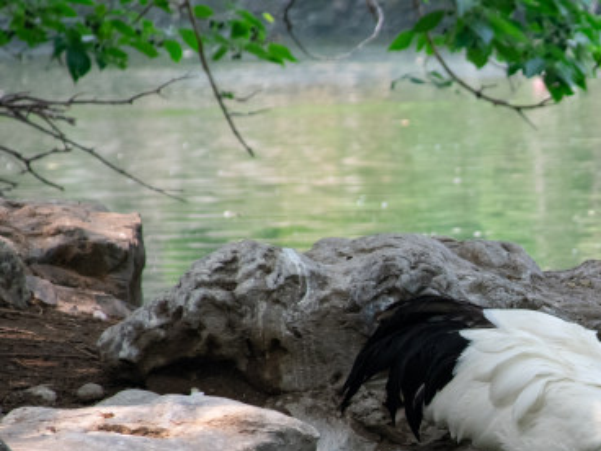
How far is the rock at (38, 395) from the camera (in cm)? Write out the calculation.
Endpoints: (18, 396), (58, 396)
Physical span ≈ 16.5 cm
Span in pixels = 58 − 18 = 40 px
Focal length ≈ 3340 px
Distance = focal length × physical span / span in pixels = 3340 × 16.5 / 40 = 1377.8 cm
